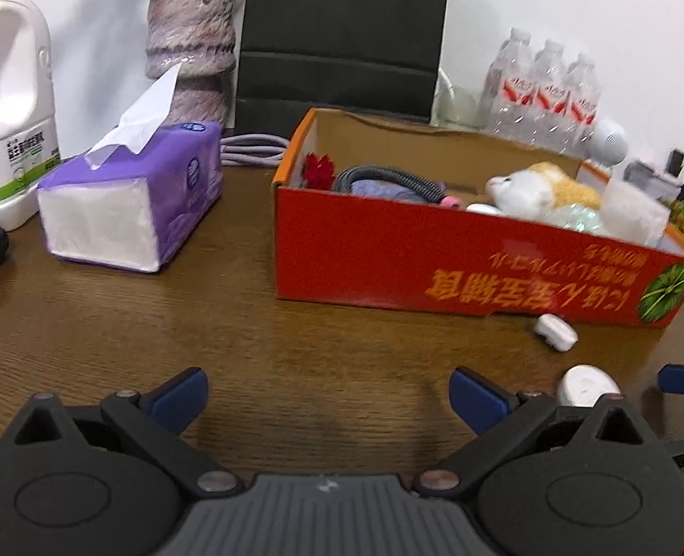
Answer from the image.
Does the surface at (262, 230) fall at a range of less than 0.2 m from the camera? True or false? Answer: false
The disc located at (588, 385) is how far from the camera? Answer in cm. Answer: It's 17.3 cm away.
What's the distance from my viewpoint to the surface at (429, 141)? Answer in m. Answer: It's roughly 0.380 m from the lens.
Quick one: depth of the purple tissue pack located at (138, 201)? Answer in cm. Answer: It's 19.6 cm away.
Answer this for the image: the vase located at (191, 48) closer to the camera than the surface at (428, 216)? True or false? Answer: false
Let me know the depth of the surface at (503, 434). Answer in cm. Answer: Around 7.6 cm.
